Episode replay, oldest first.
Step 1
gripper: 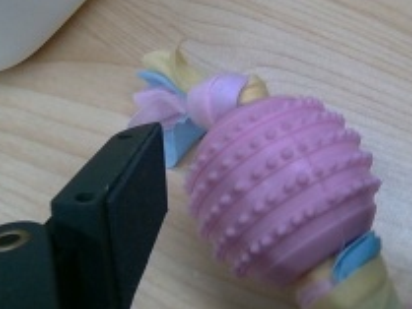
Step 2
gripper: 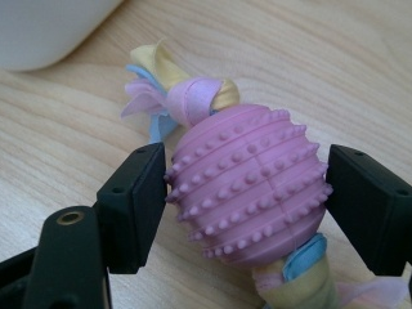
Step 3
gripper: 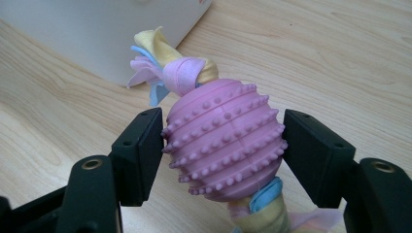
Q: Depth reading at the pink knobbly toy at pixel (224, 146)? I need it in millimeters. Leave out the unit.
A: 80
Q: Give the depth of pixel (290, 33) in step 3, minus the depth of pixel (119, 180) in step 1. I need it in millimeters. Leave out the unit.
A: 158
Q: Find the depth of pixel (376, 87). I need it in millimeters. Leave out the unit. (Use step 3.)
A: 206
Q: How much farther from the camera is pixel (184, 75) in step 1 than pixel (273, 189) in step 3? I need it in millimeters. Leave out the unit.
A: 73
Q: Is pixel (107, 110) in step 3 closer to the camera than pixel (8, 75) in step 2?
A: no
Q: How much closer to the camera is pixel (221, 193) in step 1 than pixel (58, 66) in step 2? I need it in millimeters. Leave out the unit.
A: 33
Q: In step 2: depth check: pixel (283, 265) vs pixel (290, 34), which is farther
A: pixel (290, 34)
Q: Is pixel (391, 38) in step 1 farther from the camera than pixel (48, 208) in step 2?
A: yes
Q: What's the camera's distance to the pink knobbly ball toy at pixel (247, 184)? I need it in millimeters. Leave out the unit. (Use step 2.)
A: 78
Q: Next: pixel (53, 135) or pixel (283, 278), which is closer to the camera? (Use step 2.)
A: pixel (283, 278)
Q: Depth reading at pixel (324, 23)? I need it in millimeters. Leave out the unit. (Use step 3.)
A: 240
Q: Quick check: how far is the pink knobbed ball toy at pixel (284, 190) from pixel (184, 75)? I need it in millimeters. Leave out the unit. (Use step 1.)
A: 69
